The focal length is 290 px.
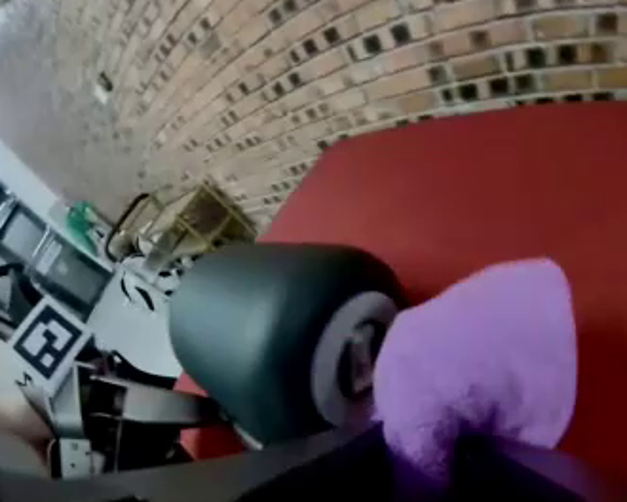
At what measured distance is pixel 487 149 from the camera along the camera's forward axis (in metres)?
0.319

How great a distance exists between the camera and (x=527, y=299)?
79mm

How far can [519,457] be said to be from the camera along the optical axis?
5.1cm

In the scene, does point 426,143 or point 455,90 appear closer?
point 426,143

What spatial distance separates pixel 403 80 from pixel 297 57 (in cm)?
31.2

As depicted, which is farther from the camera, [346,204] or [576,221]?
[346,204]

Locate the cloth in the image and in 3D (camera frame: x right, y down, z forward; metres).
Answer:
[483, 352], at (0.054, 0.034, 0.078)

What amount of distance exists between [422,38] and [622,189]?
561mm

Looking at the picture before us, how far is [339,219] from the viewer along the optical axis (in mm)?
410

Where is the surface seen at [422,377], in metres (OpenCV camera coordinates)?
(0.033, 0.041, 0.082)

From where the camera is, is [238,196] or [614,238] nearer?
[614,238]

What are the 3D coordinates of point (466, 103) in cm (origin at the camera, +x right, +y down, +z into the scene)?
(34.6, -37.7, 59.5)

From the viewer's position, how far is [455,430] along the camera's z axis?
0.235 feet

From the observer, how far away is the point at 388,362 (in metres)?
0.094

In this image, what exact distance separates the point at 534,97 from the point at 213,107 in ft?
3.579

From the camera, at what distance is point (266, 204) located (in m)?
1.526

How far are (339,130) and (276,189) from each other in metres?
0.532

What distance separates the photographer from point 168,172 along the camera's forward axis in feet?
5.913
